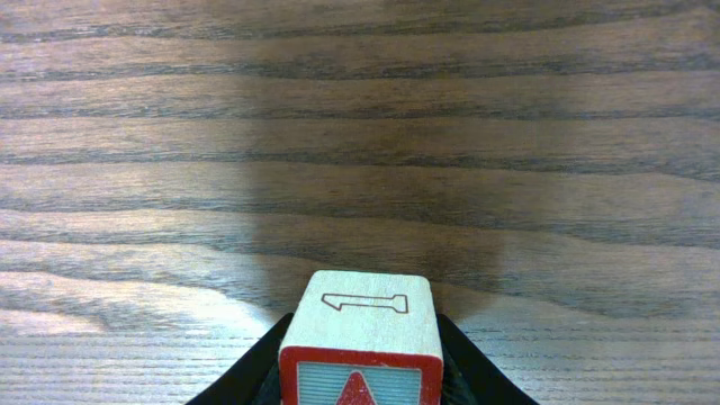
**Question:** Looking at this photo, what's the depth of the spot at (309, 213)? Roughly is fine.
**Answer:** 4 in

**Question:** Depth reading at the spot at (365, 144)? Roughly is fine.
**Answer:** 3 in

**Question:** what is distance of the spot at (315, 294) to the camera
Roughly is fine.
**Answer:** 3 in

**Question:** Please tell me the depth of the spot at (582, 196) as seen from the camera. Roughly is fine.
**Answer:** 3 in

